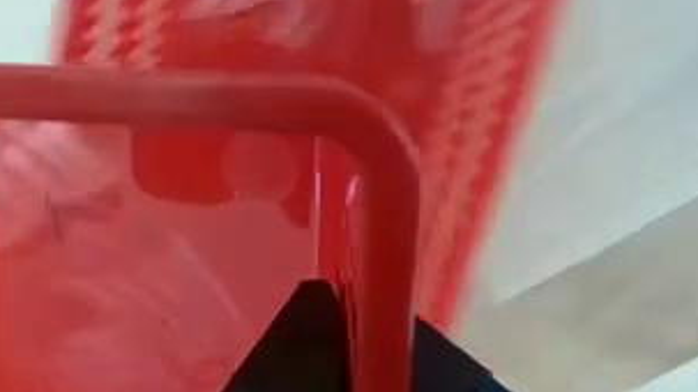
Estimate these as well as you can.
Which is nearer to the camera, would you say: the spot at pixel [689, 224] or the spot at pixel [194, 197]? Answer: spot at pixel [194, 197]
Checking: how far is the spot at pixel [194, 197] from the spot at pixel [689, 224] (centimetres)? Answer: 15.7
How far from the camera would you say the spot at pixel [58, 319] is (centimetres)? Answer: 20.1
